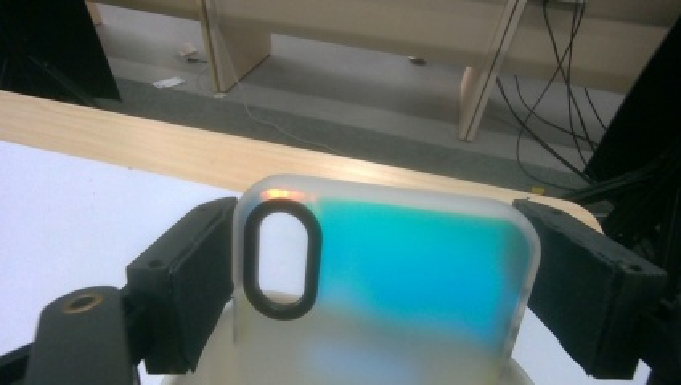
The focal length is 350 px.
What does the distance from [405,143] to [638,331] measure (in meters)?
1.527

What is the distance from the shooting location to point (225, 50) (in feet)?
5.238

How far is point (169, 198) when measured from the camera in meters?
0.269

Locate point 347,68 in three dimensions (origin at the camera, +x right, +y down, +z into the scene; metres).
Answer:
(0.043, -0.743, 2.071)

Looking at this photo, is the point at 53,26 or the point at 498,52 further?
the point at 498,52

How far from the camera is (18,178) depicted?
27.2 cm

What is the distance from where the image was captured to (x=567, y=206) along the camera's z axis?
12.89 inches

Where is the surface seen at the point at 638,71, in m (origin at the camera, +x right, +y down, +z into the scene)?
(1.070, -0.438, 1.246)

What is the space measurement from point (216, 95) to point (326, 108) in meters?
0.545

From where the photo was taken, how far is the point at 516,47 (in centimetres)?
130.6

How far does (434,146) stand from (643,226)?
0.777m

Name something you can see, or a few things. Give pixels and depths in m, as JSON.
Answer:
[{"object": "phone case", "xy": [386, 281], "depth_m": 0.079}]

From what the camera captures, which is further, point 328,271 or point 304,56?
point 304,56

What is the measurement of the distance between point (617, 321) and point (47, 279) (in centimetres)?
27.6

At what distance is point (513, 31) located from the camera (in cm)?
126.9

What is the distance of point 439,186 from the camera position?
32.3 cm

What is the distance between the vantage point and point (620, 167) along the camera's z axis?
1.115 m
